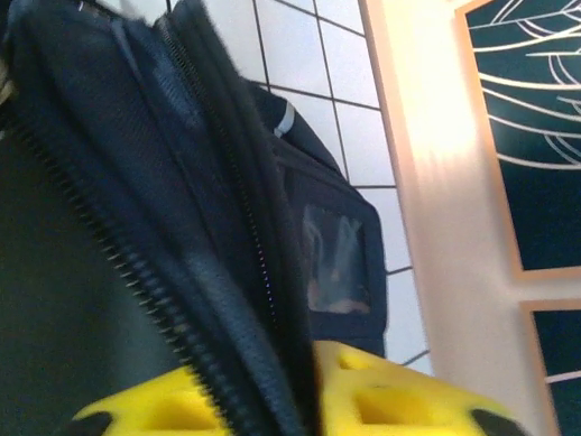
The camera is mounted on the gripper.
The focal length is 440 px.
fingertips to the zipper teeth at (x=241, y=427):
3 centimeters.
